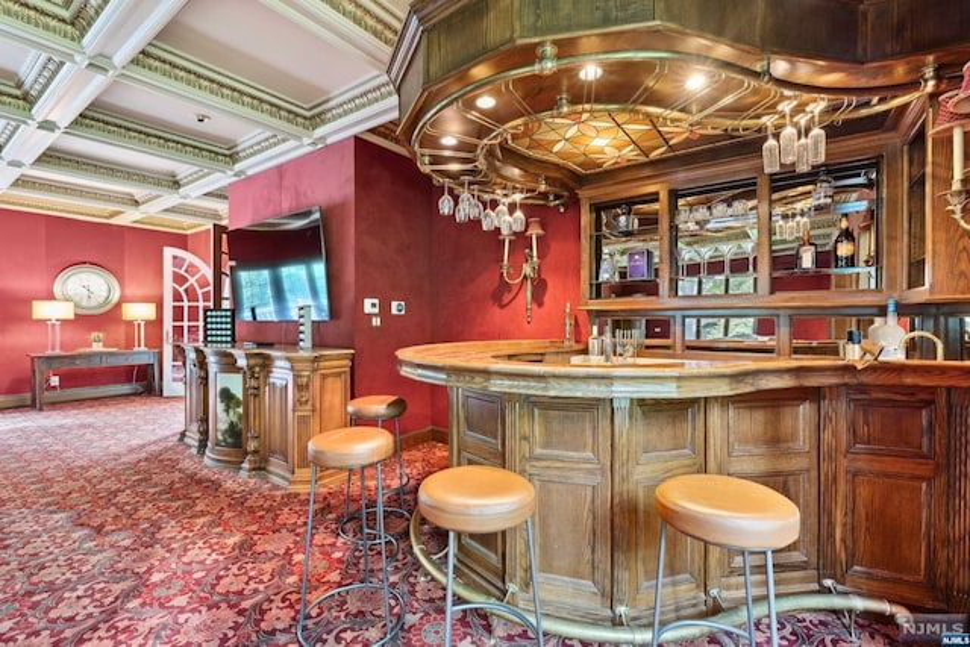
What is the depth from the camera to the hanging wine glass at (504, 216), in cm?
271.7
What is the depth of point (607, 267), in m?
3.348
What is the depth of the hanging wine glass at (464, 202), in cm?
264.3
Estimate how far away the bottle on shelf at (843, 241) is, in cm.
253.9
